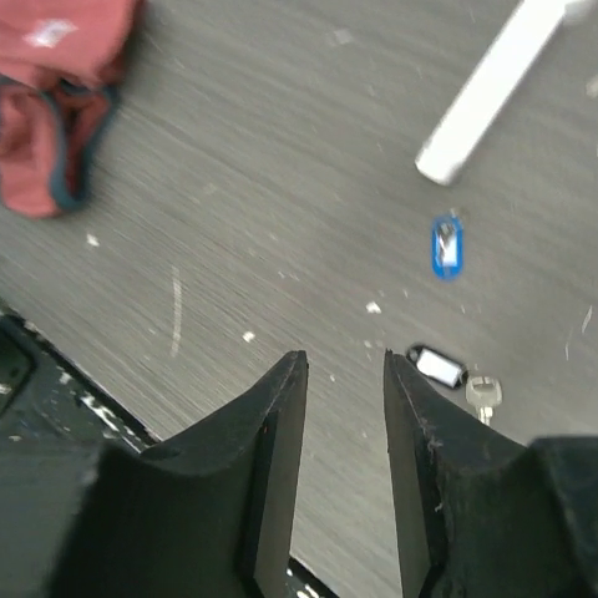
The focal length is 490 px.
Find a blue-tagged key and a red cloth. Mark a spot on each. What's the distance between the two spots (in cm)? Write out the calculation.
Blue-tagged key: at (447, 229), depth ≈ 37.3 cm
Red cloth: at (40, 61), depth ≈ 42.1 cm
Offset across the image ≈ 37.7 cm
Depth offset = 42.1 - 37.3 = 4.8 cm
Distance = √(offset across the image² + depth offset²) = √(37.7² + 4.8²) = 38.0 cm
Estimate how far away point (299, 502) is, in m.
0.372
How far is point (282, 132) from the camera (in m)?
0.424
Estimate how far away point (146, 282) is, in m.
0.436
